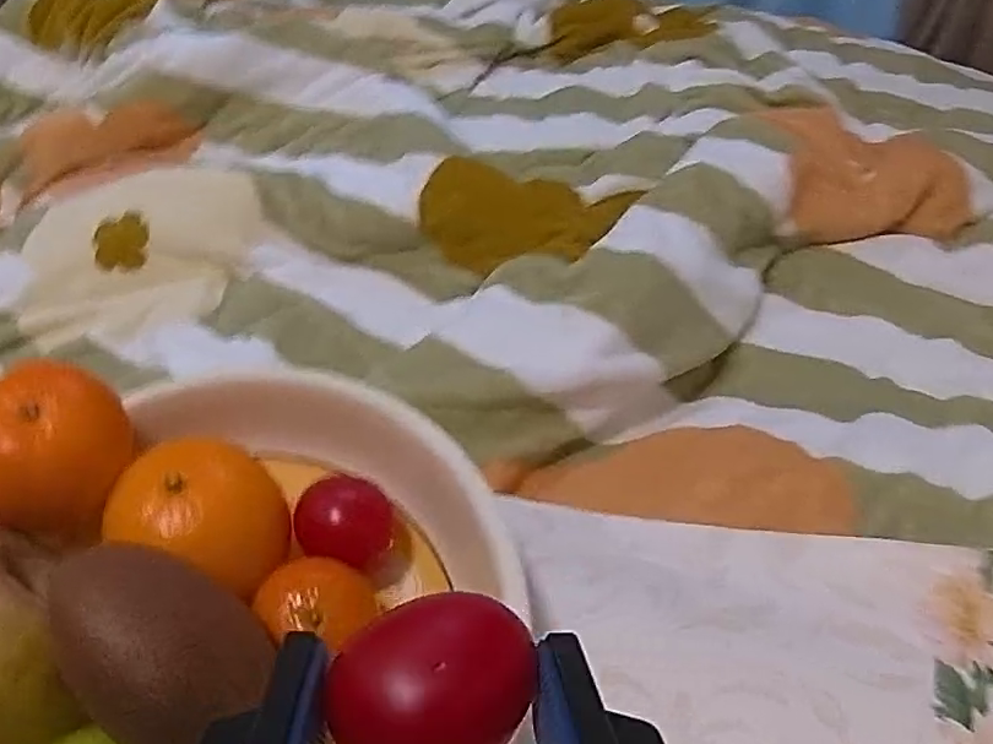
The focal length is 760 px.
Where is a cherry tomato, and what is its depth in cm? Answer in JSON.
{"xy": [346, 521], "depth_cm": 21.9}
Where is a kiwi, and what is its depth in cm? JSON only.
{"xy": [156, 662], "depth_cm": 15.7}
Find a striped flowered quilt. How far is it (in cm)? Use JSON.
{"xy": [548, 270], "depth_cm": 49.9}
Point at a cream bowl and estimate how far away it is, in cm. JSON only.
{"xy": [487, 509], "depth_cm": 21.0}
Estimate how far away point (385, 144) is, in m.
0.678
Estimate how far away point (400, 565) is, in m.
0.234
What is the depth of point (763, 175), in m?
0.552
